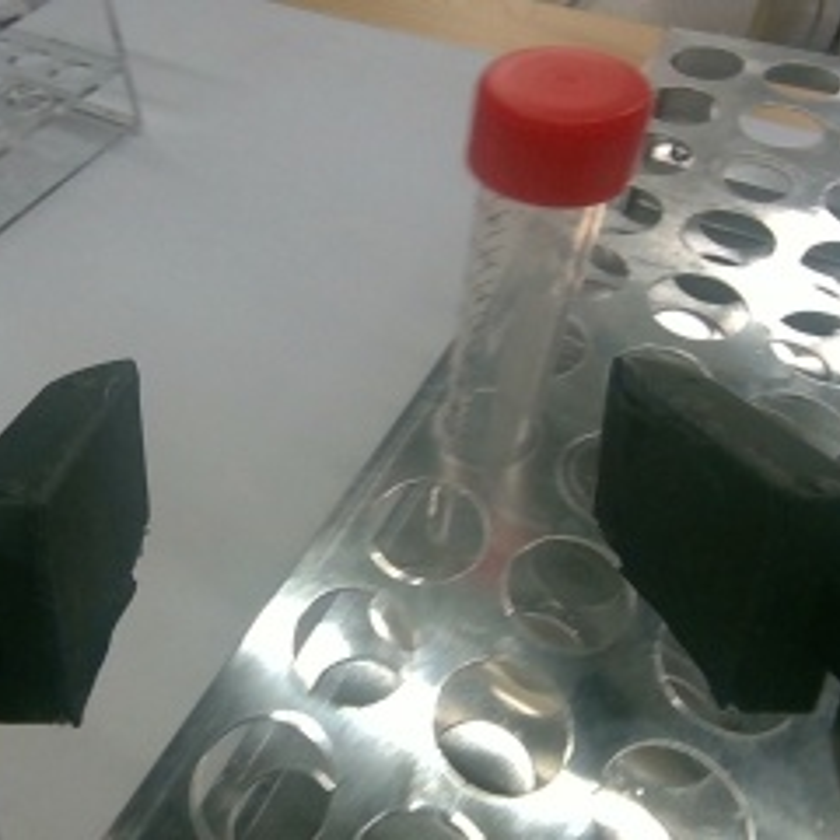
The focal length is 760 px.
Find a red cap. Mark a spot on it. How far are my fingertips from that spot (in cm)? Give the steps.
Where the fingertips would meet: at (377, 464), depth ≈ 11.2 cm
Red cap: at (561, 106), depth ≈ 8.7 cm
Ahead = object depth − fingertip depth = 8.7 − 11.2 = -2.5 cm
Right of the fingertips ≈ 1.9 cm
Down from the fingertips ≈ -4.2 cm
Distance = √(ahead² + right² + down²) = √((-2.5)² + 1.9² + (-4.2)²) = 5.2 cm
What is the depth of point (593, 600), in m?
0.115
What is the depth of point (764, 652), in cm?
7.2
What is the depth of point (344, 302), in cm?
26.1
